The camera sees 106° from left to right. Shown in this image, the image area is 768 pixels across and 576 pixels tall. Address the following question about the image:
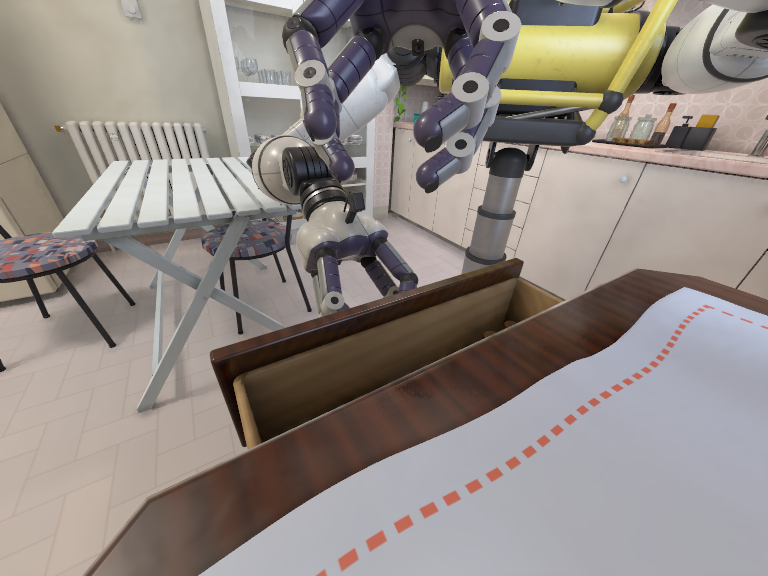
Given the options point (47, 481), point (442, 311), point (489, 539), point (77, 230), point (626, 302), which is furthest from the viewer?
point (47, 481)

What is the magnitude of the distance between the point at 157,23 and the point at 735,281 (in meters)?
3.30

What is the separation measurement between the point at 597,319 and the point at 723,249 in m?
1.48

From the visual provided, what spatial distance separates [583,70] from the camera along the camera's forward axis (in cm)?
71.8

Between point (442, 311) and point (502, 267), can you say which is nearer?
point (442, 311)

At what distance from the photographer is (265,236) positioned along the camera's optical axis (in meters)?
1.42

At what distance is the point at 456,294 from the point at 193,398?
1.22 meters

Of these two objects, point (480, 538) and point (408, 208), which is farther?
point (408, 208)

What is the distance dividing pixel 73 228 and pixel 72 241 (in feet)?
2.63

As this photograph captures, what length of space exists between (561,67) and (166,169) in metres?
1.60

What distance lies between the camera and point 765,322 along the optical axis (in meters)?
0.27

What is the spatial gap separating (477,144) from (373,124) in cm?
236.6

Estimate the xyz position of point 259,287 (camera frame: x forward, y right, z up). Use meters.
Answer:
(1.866, -0.798, 0.003)

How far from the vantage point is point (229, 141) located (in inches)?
86.89

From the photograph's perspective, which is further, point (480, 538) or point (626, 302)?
point (626, 302)

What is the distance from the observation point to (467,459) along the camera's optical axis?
150 millimetres

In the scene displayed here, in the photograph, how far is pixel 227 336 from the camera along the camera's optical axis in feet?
4.81

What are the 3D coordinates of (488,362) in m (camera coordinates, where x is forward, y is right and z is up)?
(0.212, 0.076, -0.054)

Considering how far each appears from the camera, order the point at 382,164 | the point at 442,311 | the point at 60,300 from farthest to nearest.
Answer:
the point at 382,164 → the point at 60,300 → the point at 442,311

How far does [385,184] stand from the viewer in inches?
116.94

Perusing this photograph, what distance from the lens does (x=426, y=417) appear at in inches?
6.77

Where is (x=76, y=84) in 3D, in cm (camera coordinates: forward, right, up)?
(175.4, -185.1, 122.5)

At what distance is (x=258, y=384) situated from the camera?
0.28m
